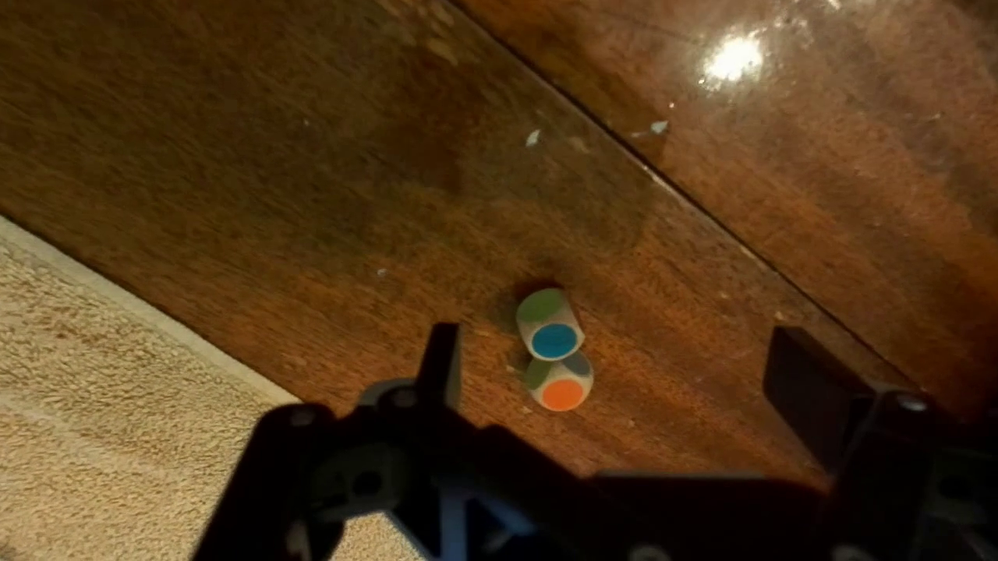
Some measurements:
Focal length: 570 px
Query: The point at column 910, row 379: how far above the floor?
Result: 0.0 inches
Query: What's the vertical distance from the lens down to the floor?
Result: 6.9 inches
